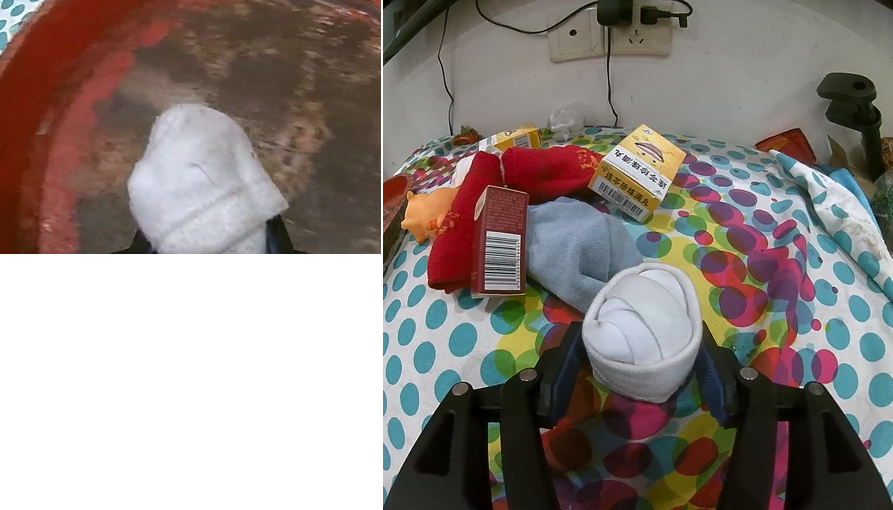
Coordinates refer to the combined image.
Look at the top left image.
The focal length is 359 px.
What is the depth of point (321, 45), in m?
0.184
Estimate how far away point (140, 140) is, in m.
0.161
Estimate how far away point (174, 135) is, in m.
0.102
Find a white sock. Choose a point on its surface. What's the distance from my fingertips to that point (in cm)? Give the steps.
Where the fingertips would meet: at (210, 220), depth ≈ 13.1 cm
White sock: at (203, 191), depth ≈ 9.6 cm
Ahead = object depth − fingertip depth = 9.6 − 13.1 = -3.5 cm
Right of the fingertips ≈ -0.2 cm
Down from the fingertips ≈ -1.7 cm
Straight-line distance = √(ahead² + right² + down²) = √((-3.5)² + (-0.2)² + (-1.7)²) = 3.9 cm
